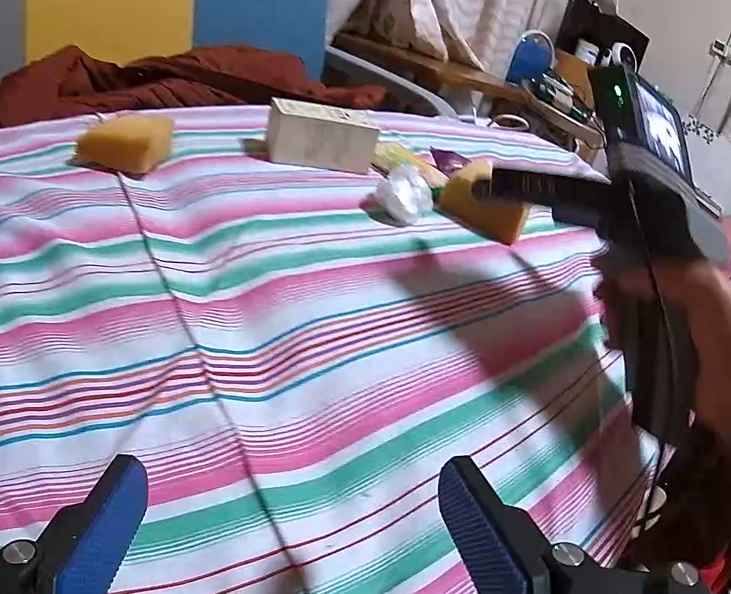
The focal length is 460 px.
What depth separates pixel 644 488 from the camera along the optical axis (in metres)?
0.223

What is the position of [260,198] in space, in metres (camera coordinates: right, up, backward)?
(-0.078, 0.075, -0.332)

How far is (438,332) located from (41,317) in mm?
220

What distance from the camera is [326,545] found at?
15.1 centimetres

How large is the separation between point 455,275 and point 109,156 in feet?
0.921

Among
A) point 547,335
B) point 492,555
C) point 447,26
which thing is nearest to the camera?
point 492,555

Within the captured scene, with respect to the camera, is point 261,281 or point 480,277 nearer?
point 261,281

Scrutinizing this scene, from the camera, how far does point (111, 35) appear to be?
29.28 inches

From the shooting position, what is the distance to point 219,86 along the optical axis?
589 millimetres

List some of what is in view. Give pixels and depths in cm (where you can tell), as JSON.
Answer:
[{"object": "cream box", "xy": [320, 135], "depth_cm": 39.1}, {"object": "small sponge", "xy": [122, 147], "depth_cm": 30.4}, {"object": "larger sponge", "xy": [487, 199]}, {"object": "crumpled clear wrapper", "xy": [402, 191]}]

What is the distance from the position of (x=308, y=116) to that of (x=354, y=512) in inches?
12.86

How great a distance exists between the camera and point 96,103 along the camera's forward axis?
0.480 metres

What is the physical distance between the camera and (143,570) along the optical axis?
0.120 meters

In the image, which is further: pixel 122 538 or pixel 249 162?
pixel 249 162

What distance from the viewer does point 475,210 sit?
15.85 inches

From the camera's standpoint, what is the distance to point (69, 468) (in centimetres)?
13.8

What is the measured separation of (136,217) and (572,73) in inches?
96.79

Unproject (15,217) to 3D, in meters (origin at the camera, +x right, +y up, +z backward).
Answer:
(-0.232, 0.060, -0.236)
